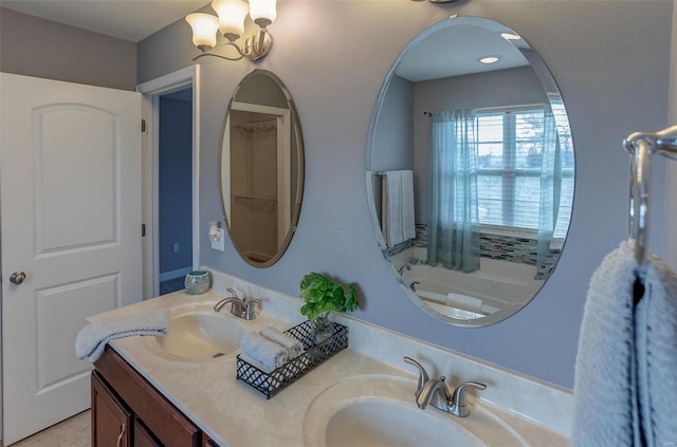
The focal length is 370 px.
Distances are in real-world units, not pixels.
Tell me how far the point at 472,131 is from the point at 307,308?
75cm

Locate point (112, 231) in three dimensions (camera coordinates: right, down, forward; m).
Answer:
(-1.40, 0.05, 2.29)

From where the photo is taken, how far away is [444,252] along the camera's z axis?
1099mm

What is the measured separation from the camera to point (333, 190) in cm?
137

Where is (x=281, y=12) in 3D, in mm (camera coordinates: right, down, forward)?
(-230, -858, 1497)

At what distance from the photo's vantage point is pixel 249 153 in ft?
5.65

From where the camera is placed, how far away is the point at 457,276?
3.51 feet

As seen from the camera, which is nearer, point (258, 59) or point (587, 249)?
point (587, 249)

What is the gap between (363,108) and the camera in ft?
4.09

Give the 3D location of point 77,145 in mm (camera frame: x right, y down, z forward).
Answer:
(-1495, -449, 2115)

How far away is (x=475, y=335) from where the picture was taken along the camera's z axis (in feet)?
3.41

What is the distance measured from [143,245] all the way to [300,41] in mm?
1799

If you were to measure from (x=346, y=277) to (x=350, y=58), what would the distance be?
0.77 m

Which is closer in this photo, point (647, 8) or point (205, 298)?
point (647, 8)

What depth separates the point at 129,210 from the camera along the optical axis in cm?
236

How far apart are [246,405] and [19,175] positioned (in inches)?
72.8

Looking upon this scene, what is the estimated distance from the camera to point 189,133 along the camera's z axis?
4.68 meters

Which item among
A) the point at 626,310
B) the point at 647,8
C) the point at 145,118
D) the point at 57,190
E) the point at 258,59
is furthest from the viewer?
the point at 145,118

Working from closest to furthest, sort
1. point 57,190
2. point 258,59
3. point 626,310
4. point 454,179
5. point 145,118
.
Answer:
point 626,310, point 454,179, point 258,59, point 57,190, point 145,118

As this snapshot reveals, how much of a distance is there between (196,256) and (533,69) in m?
1.79

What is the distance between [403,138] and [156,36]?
6.27ft

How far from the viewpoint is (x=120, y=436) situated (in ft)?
4.17

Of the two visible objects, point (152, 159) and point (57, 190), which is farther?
point (152, 159)
